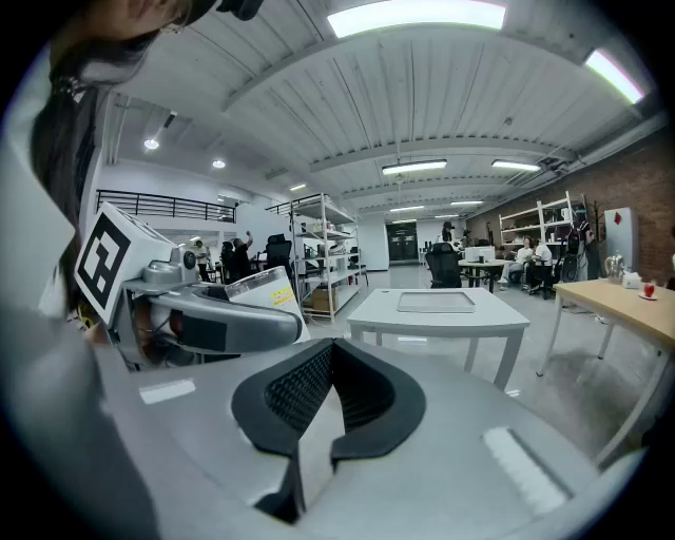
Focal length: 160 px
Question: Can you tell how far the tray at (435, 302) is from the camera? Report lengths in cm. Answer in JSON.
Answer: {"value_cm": 67.5}

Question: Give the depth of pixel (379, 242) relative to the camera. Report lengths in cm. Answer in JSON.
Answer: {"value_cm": 541.6}

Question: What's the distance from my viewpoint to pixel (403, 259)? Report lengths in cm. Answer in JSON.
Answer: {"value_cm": 575.1}

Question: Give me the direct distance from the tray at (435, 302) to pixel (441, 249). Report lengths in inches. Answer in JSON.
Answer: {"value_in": 64.1}

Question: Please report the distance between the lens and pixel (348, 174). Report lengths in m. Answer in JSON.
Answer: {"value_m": 3.186}

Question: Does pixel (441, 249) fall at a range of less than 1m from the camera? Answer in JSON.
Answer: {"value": false}

